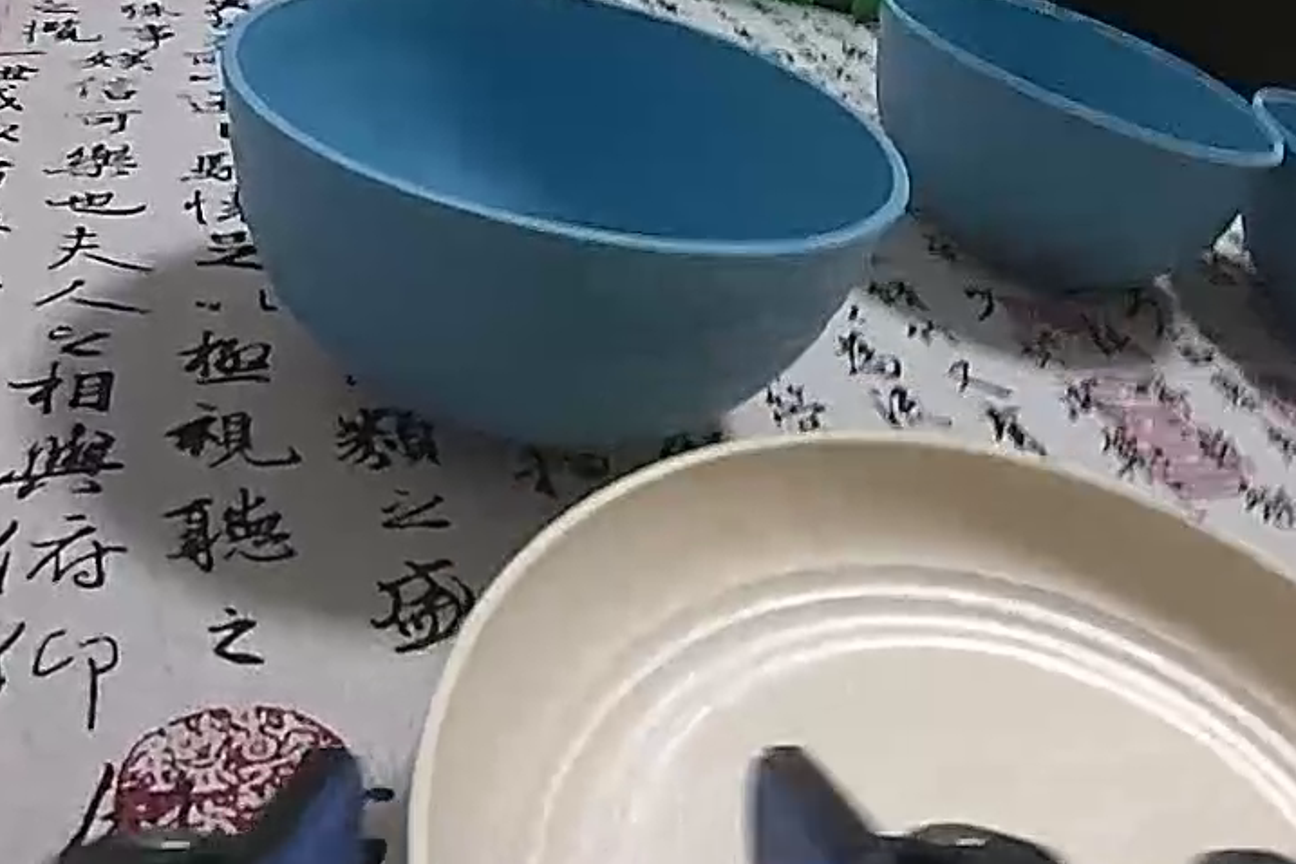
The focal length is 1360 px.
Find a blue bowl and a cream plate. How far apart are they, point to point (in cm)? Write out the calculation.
Blue bowl: at (507, 297), depth ≈ 24.1 cm
Cream plate: at (1000, 640), depth ≈ 23.5 cm
Gap in the image plane ≈ 10.9 cm
Depth gap = 24.1 − 23.5 = 0.6 cm
Straight-line distance = √(gap in the image plane² + depth gap²) = √(10.9² + 0.6²) = 10.9 cm
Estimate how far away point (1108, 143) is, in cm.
37.8
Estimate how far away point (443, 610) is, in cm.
25.7
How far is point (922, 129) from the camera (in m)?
0.425
